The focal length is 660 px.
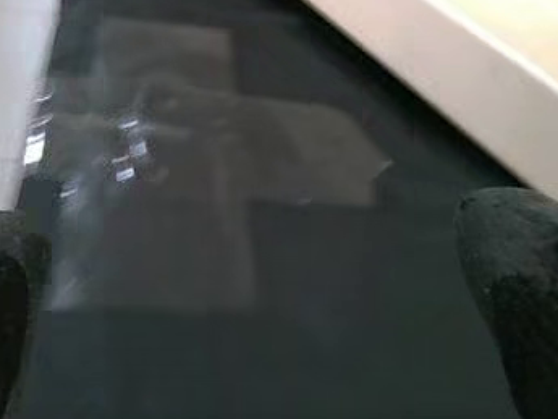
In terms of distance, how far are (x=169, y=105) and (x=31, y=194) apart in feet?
0.219

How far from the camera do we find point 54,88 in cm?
24.3

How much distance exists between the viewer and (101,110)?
24.1cm

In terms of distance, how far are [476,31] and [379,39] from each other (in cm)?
4.2

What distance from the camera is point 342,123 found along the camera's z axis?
26.5 centimetres

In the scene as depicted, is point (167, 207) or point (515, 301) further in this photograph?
point (167, 207)

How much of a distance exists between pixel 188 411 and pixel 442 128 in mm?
157

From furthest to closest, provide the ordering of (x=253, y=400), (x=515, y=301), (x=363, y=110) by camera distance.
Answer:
1. (x=363, y=110)
2. (x=253, y=400)
3. (x=515, y=301)

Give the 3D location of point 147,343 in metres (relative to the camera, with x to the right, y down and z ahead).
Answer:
(-0.036, 0.037, 0.185)

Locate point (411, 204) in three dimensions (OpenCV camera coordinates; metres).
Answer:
(0.047, -0.002, 0.244)

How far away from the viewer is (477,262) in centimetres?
9.6

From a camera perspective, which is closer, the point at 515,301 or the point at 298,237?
the point at 515,301

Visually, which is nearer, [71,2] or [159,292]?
[159,292]

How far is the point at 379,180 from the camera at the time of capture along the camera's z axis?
0.248 m

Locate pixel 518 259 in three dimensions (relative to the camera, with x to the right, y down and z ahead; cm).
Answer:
(3.0, 0.6, 8.6)

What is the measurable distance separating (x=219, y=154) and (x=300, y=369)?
8.7 centimetres

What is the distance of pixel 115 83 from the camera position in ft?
0.829

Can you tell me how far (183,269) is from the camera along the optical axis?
20.5 cm

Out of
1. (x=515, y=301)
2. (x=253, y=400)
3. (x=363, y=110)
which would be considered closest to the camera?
(x=515, y=301)

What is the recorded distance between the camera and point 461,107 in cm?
25.1

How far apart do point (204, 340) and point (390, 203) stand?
0.291ft

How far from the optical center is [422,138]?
0.267 metres

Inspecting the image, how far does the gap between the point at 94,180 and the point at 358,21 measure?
0.126 metres
